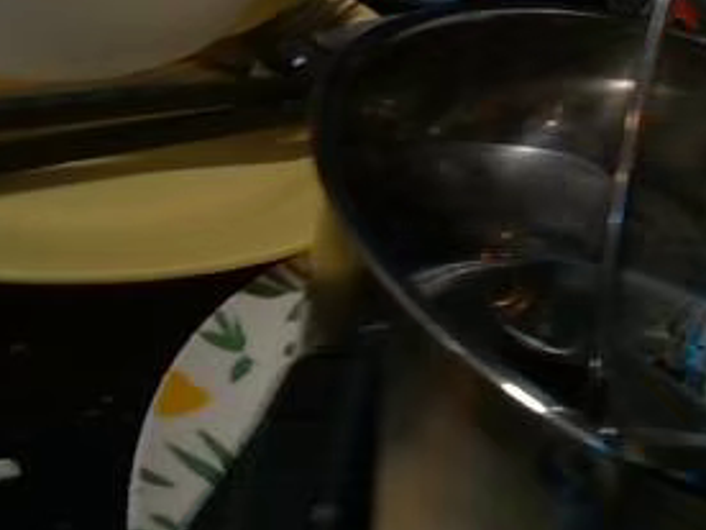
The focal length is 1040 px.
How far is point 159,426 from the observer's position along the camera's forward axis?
18.6cm

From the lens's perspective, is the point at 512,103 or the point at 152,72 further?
the point at 152,72

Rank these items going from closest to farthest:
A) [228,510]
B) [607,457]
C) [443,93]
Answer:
[228,510], [607,457], [443,93]

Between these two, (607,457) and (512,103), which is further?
(512,103)

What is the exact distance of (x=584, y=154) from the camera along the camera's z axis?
22.4 centimetres

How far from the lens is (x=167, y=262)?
21.2 centimetres

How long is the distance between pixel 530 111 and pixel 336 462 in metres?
0.143

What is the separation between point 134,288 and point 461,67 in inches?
3.28

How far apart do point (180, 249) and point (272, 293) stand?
0.86 inches

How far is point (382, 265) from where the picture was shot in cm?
12.8

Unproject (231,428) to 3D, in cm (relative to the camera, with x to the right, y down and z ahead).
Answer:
(-2.1, 2.8, 18.9)

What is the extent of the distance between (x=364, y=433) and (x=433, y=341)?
0.109 ft

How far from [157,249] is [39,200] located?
0.034m

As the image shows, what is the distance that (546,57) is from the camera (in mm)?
209

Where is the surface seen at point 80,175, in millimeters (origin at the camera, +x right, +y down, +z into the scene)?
(-63, -21, 251)

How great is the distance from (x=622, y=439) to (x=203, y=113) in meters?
0.181

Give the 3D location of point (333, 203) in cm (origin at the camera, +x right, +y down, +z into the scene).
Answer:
(-0.2, -0.8, 13.9)

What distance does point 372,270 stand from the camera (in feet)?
0.422

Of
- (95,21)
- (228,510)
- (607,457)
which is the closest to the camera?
(228,510)

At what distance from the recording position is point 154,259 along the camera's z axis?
214 millimetres

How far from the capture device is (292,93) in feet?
0.912

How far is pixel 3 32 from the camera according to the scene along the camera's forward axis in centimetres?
24.6

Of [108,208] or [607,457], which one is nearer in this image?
[607,457]
